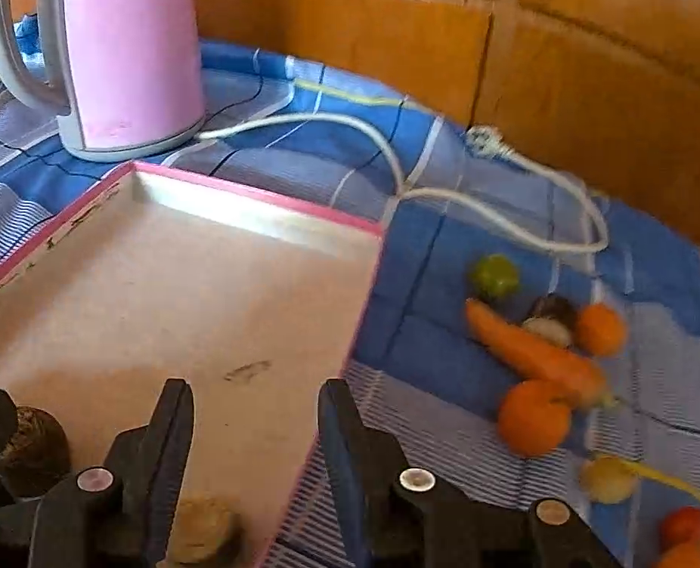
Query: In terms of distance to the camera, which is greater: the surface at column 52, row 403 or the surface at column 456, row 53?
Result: The surface at column 456, row 53.
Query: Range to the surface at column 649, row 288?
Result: About 13.5 inches.
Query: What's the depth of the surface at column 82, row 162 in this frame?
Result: About 13.8 inches.
